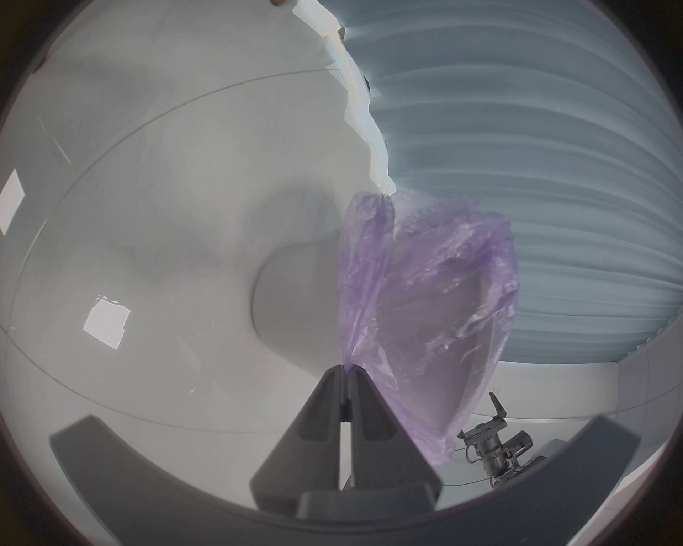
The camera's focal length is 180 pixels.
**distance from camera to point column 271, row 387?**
25.5 cm

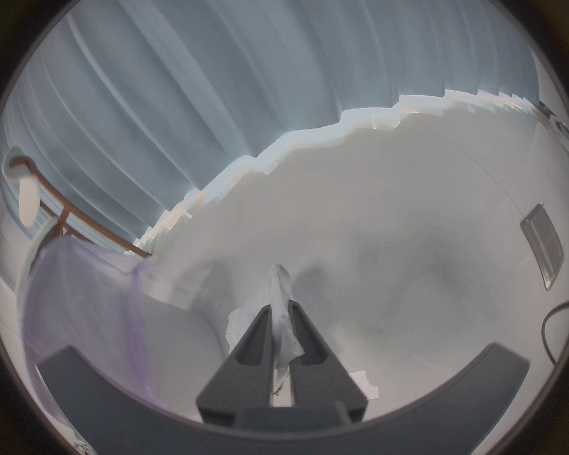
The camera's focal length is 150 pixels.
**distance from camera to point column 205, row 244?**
34.6 cm

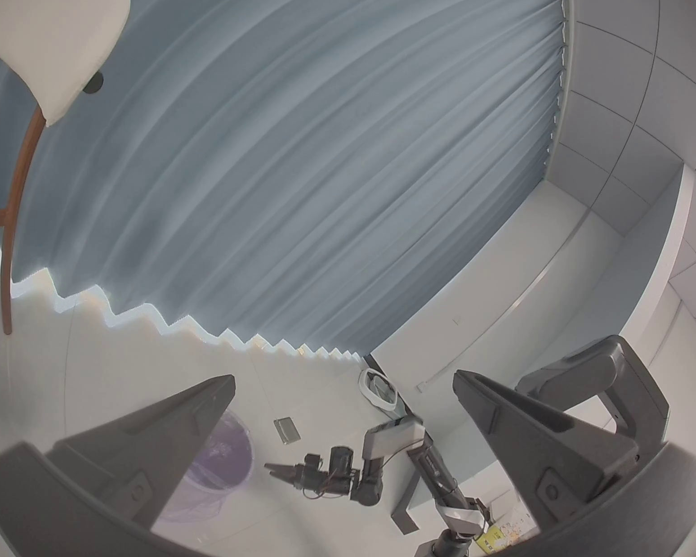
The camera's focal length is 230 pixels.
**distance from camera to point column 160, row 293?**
68.8 cm

